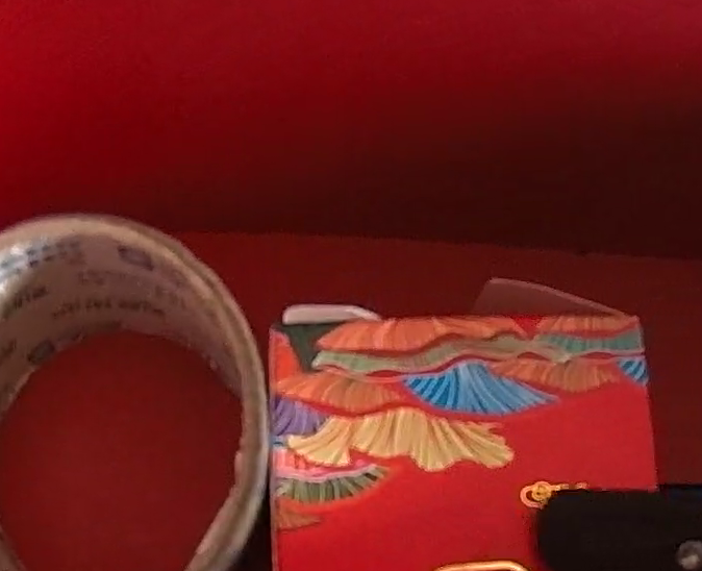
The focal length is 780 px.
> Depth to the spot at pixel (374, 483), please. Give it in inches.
5.7 inches
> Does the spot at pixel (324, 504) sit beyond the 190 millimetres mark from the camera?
No
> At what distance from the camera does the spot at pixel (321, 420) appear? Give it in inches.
5.9 inches
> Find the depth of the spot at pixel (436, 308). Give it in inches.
8.7 inches
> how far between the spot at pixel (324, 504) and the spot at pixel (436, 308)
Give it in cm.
9.1 centimetres
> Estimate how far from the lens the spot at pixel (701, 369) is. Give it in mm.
222 millimetres
